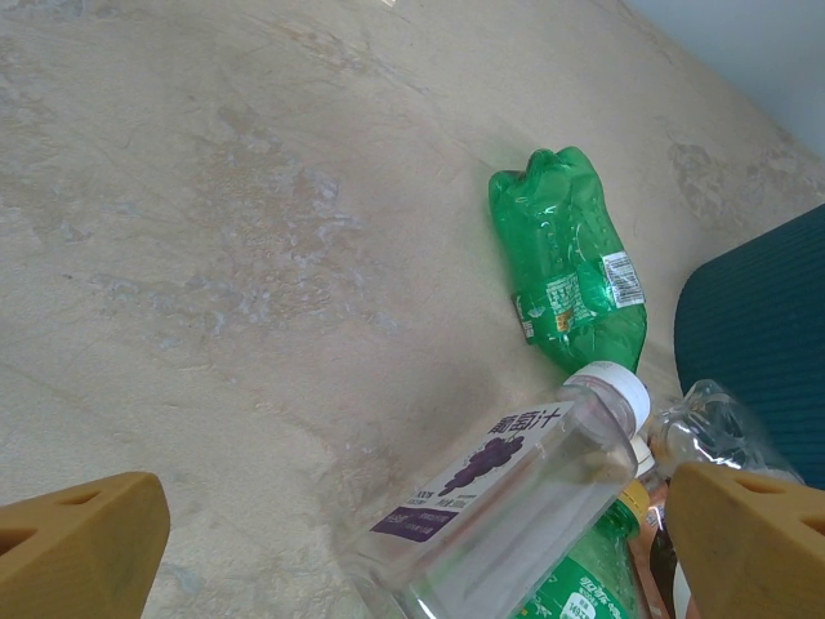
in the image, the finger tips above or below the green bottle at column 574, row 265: below
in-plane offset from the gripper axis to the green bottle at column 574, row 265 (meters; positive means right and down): [0.089, 0.028]
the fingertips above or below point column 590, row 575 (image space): above
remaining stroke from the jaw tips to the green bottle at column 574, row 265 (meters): 0.188
